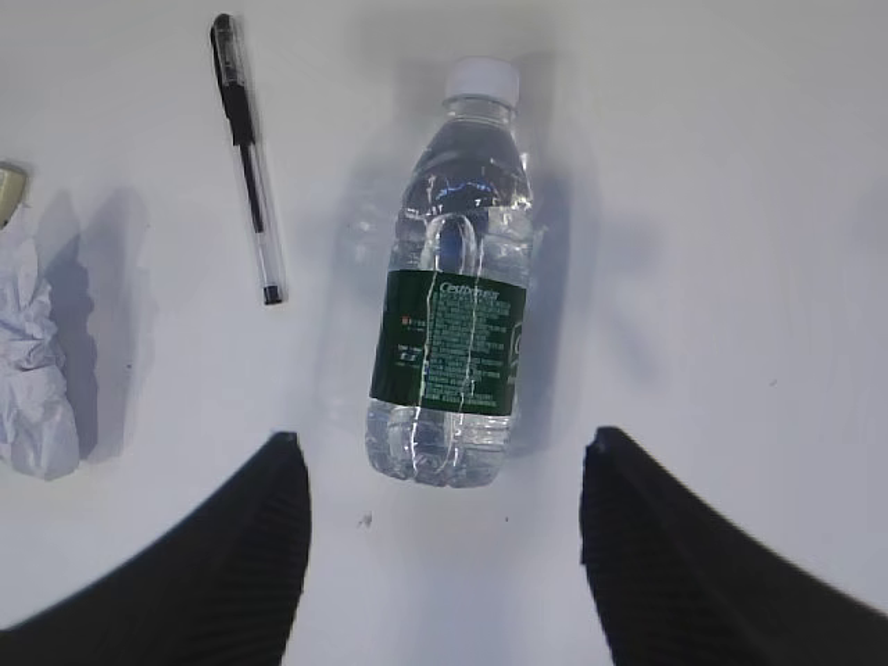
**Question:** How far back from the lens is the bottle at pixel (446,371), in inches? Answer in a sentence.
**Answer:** The range from the camera to the bottle at pixel (446,371) is 10.3 in.

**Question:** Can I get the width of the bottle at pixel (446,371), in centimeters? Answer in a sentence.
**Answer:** The bottle at pixel (446,371) is roughly 5.7 cm across.

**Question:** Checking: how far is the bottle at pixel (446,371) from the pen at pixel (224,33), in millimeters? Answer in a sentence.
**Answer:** Going straight from the bottle at pixel (446,371) to the pen at pixel (224,33) covers 216 mm.

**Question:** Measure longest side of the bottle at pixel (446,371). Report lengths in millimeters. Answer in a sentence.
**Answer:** Physically, the bottle at pixel (446,371) is about 176 mm in length.

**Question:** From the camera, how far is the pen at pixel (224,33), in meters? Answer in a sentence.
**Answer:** In camera coordinates, the pen at pixel (224,33) has a depth of 0.348 m.

